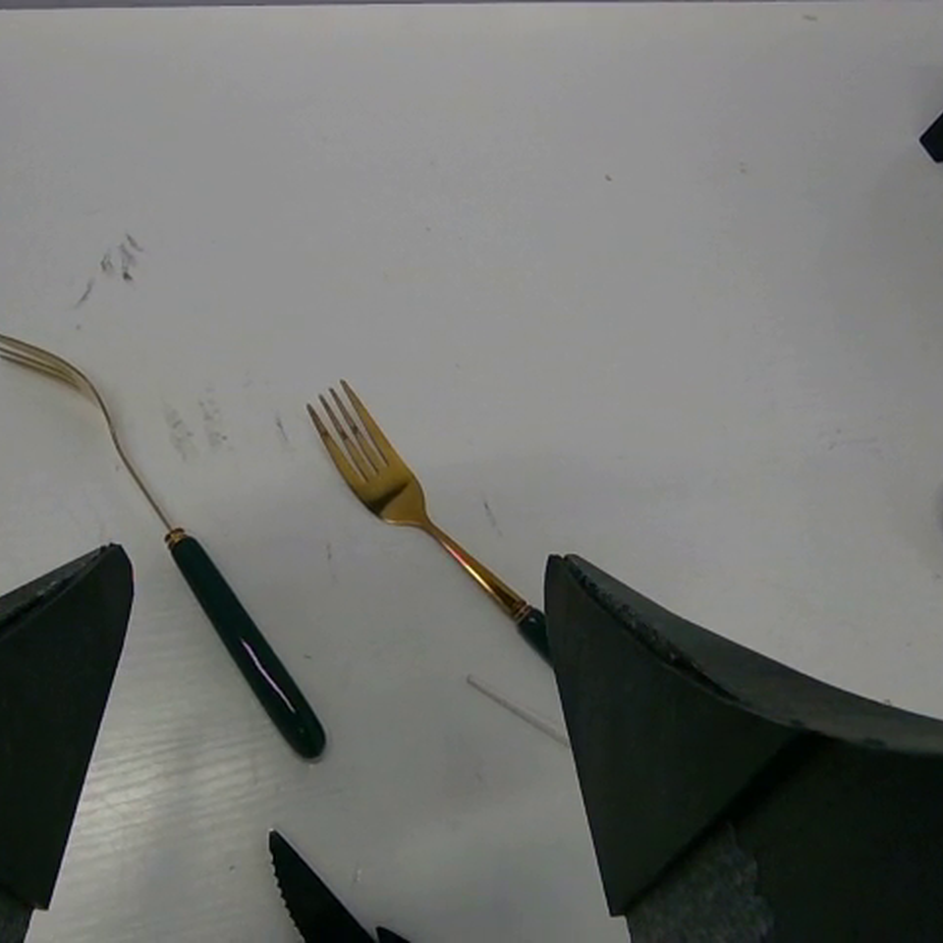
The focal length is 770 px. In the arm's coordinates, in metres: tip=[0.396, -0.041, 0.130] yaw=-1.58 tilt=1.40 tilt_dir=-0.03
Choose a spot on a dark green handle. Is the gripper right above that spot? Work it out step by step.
Dark green handle: pixel (277, 692)
Going straight down, the gripper lands at: (304, 701)
Gap right in the picture: about -0.008 m
Gap up in the picture: about 0.002 m
Picture right, in the arm's axes = (cos(yaw), sin(yaw)) = (cos(-1.58), sin(-1.58)) = (-0.009, -1.000)
Picture up, in the arm's axes = (-sin(yaw), cos(yaw)) = (1.000, -0.009)
Move = gap right * picture right + gap up * picture up = -0.008 * (-0.009, -1.000) + 0.002 * (1.000, -0.009) = (0.002, 0.008) m
Target = tip + move = (0.396, -0.041) + (0.002, 0.008) = (0.398, -0.033) m
Length of the move = sqrt(0.002^2 + 0.008^2) = 0.008 m
Lined up (within 0.02 m)? 0.008 < 0.02, so yes
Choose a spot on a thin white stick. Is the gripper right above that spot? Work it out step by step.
Thin white stick: pixel (527, 716)
Going straight down, the gripper lands at: (304, 701)
Gap right in the picture: about 0.077 m
Gap up in the picture: about 0.001 m
Picture right, in the arm's axes = (cos(yaw), sin(yaw)) = (cos(-1.58), sin(-1.58)) = (-0.009, -1.000)
Picture up, in the arm's axes = (-sin(yaw), cos(yaw)) = (1.000, -0.009)
Move = gap right * picture right + gap up * picture up = 0.077 * (-0.009, -1.000) + 0.001 * (1.000, -0.009) = (0.000, -0.077) m
Target = tip + move = (0.396, -0.041) + (0.000, -0.077) = (0.396, -0.118) m
Length of the move = sqrt(0.000^2 + (-0.077)^2) = 0.077 m
Lined up (within 0.02 m)? 0.077 >= 0.02, so no
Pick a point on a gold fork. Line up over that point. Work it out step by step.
Gold fork: pixel (370, 462)
Going straight down, the gripper lands at: (304, 701)
Gap right in the picture: about 0.020 m
Gap up in the picture: about 0.090 m
Picture right, in the arm's axes = (cos(yaw), sin(yaw)) = (cos(-1.58), sin(-1.58)) = (-0.009, -1.000)
Picture up, in the arm's axes = (-sin(yaw), cos(yaw)) = (1.000, -0.009)
Move = gap right * picture right + gap up * picture up = 0.020 * (-0.009, -1.000) + 0.090 * (1.000, -0.009) = (0.090, -0.021) m
Target = tip + move = (0.396, -0.041) + (0.090, -0.021) = (0.486, -0.062) m
Length of the move = sqrt(0.090^2 + (-0.021)^2) = 0.092 m
Already lined up (within 0.02 m)? 0.092 >= 0.02, so no
